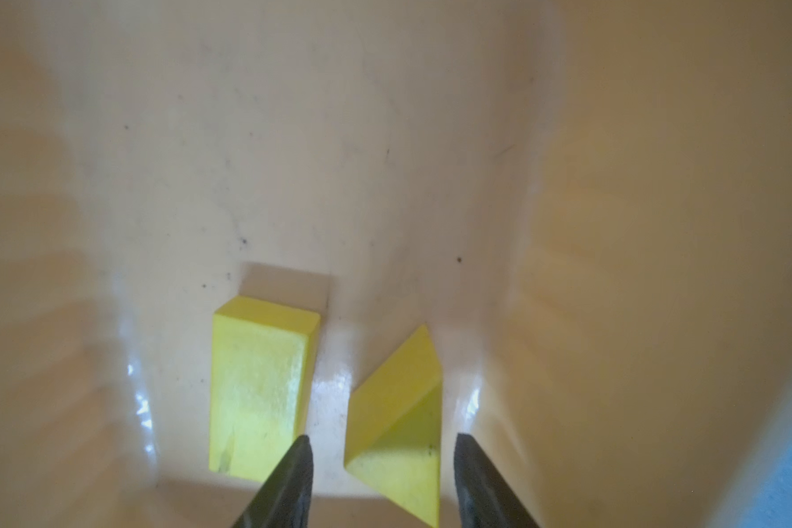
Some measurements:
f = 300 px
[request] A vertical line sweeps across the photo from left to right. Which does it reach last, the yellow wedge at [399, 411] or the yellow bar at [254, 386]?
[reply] The yellow wedge.
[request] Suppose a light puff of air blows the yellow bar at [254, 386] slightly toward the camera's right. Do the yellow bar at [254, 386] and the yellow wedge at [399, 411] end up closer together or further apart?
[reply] Closer together.
